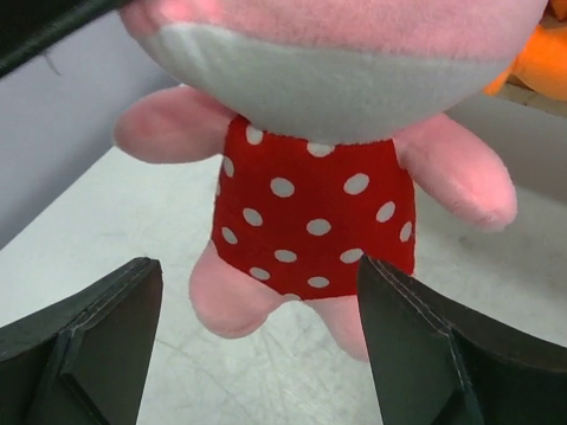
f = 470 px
I want to know the distance between the gripper fingertips and the polka-dot doll at [321, 42]. Answer in centimeters.
7.1
